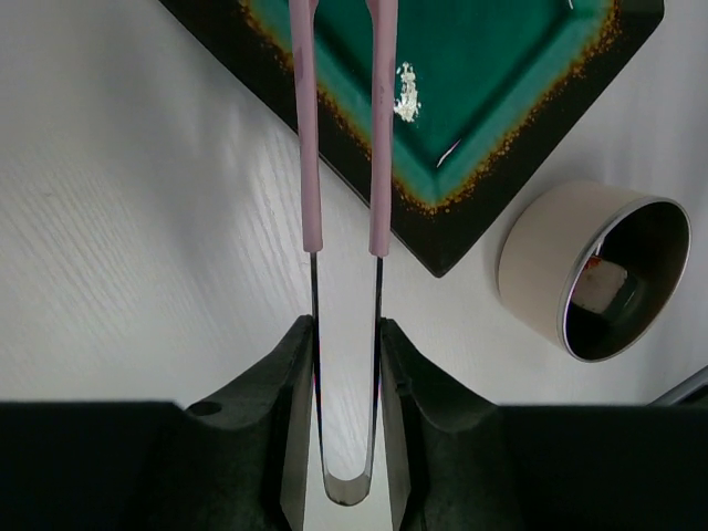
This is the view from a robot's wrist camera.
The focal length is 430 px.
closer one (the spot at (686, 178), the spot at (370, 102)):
the spot at (370, 102)
